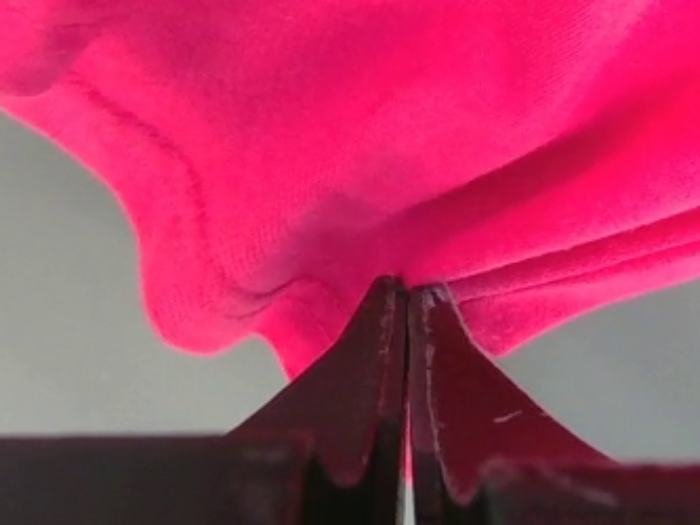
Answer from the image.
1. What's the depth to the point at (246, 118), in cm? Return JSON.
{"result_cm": 14.5}
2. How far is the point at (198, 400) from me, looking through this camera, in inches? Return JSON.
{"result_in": 8.4}
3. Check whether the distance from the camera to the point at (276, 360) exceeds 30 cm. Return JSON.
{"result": false}
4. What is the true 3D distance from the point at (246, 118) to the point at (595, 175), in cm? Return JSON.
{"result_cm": 6.1}
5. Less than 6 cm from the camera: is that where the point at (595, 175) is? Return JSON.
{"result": false}
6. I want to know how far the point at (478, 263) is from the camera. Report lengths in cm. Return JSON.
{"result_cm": 14.6}
